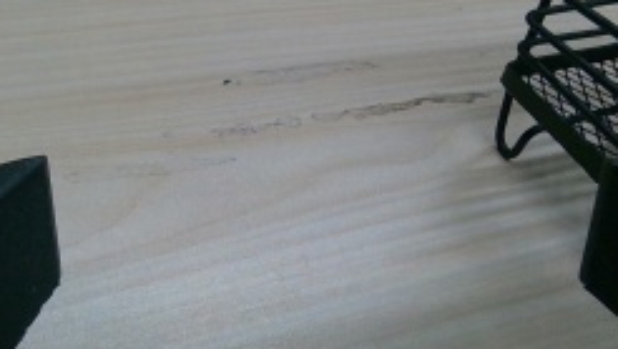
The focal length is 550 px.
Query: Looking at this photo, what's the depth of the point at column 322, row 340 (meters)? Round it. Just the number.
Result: 0.14
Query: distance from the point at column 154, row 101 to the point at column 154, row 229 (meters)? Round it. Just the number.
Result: 0.05
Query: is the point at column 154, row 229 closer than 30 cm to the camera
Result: yes
